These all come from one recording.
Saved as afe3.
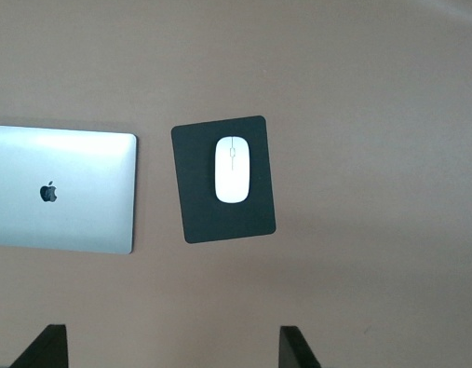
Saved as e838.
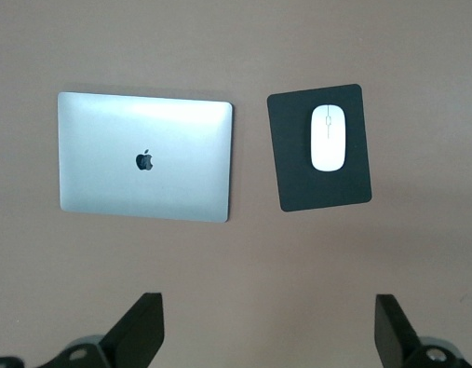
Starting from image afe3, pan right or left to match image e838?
left
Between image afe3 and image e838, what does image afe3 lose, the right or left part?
left
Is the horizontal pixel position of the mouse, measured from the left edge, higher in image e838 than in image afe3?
yes
